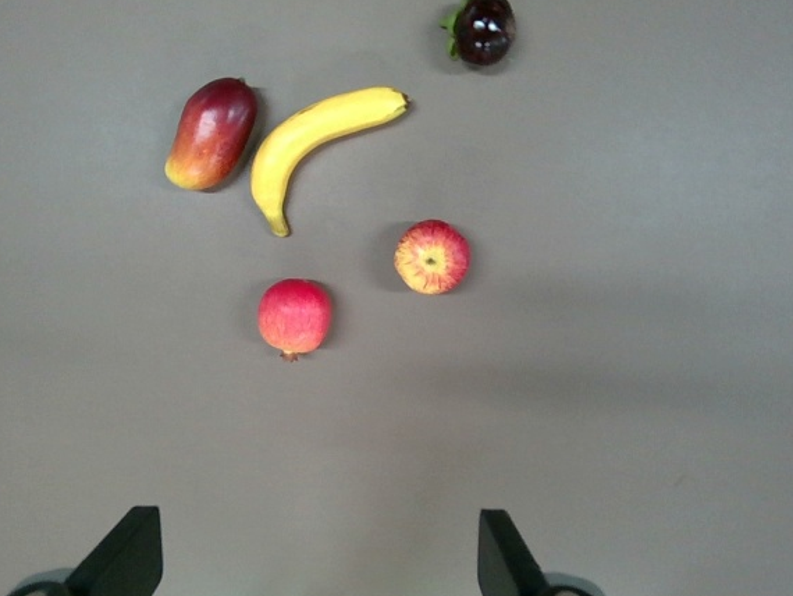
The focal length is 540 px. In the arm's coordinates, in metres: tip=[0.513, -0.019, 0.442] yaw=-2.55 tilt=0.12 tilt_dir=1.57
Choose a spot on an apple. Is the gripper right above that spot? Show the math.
Apple: pixel (430, 261)
Where the gripper would land: (372, 312)
Gap right in the image ≈ 0.060 m
Gap up in the image ≈ 0.060 m
Image right, in the arm's axes = (cos(yaw), sin(yaw)) = (cos(-2.55), sin(-2.55)) = (-0.830, -0.558)
Image up, in the arm's axes = (-sin(yaw), cos(yaw)) = (0.558, -0.830)
Move = gap right × image right + gap up × image up = 0.060 × (-0.830, -0.558) + 0.060 × (0.558, -0.830) = (-0.016, -0.083) m
New position = tip + move = (0.513, -0.019) + (-0.016, -0.083) = (0.497, -0.102) m
Length of the move = √((-0.016)² + (-0.083)²) = 0.085 m
Lined up (within 0.02 m)? 0.085 ≥ 0.02, so no
